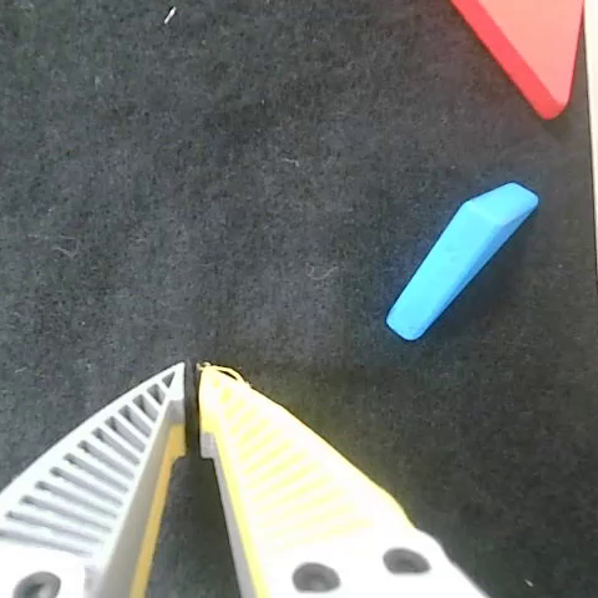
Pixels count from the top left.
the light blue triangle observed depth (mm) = 123
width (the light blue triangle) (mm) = 12
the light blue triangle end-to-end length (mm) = 46
